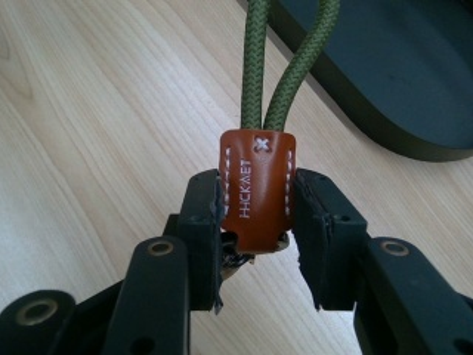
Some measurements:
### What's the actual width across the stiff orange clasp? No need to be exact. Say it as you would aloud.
Twenty-one millimetres

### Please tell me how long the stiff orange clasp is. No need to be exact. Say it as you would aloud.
Thirty-seven millimetres

